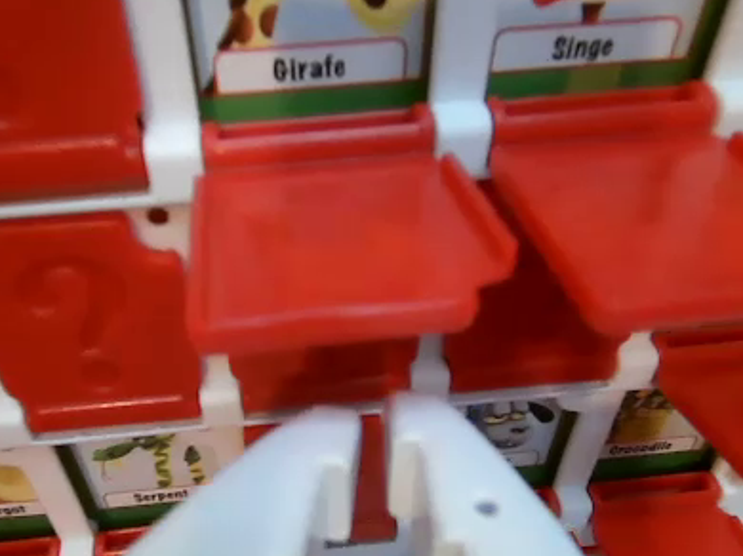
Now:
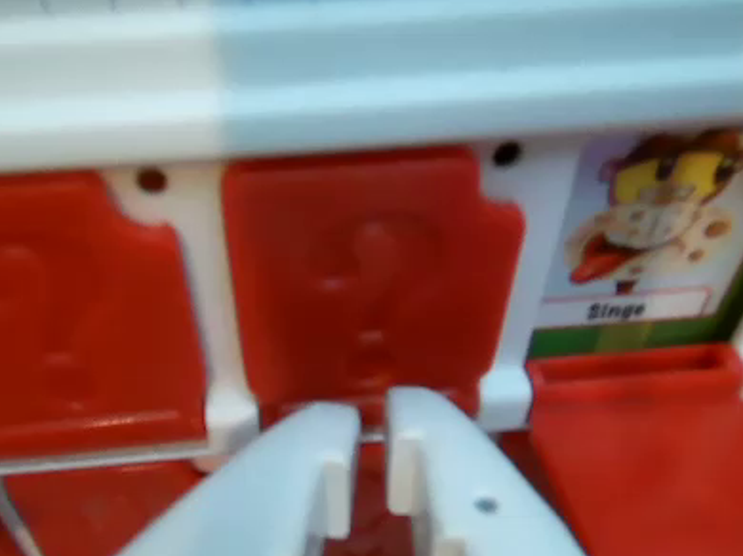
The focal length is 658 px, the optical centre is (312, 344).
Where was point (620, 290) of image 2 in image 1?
[585, 17]
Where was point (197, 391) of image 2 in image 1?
[132, 109]
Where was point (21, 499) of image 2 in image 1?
out of view
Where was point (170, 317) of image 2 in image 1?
out of view
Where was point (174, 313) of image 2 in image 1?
out of view
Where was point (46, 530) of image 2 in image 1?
out of view
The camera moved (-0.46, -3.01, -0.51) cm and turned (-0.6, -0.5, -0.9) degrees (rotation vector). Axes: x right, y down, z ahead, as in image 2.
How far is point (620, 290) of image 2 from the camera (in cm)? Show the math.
In image 1: (585, 17)
Lens distortion: small
Without the rotation = (585, 17) rotated by (0.6, 0.5, 0.9) degrees = (598, 12)
Disparity in y = 12 − 290 = -278 px
Pixels from centre = 12 − 344 = -332 px
Depth = (focal length × move down − pixels from centre × move ahead) / disparity = (658 × (-3.01) − (-332) × (-0.51)) / (-278) = (-1980.58 − 169.32) / (-278) = -2149.9 / (-278) = 7.7 cm
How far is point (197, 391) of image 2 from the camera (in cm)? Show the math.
In image 1: (132, 109)
Lens distortion: small
Without the rotation = (132, 109) rotated by (0.6, 0.5, 0.9) degrees = (141, 99)
Disparity in y = 99 − 391 = -292 px
Pixels from centre = 99 − 344 = -245 px
Depth = (focal length × move down − pixels from centre × move ahead) / disparity = (658 × (-3.01) − (-245) × (-0.51)) / (-292) = (-1980.58 − 124.95) / (-292) = -2105.53 / (-292) = 7.2 cm
